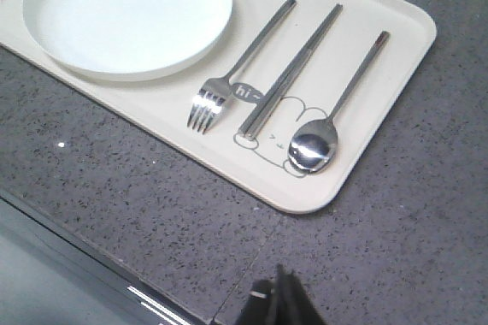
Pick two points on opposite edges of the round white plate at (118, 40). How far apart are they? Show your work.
Real size ≈ 15.3 cm
Edges: (35, 40), (216, 40)
Size in pixels = 216 - 35 = 181 px
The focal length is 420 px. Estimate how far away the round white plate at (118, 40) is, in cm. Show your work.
Distance = focal length × real size / size in pixels = 420 × 15.3 / 181 = 35.5 cm
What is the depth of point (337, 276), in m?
0.296
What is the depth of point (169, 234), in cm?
30.1
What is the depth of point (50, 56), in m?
0.350
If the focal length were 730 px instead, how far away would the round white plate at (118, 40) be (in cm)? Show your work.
Distance = focal length × real size / size in pixels = 730 × 15.3 / 181 = 61.7 cm
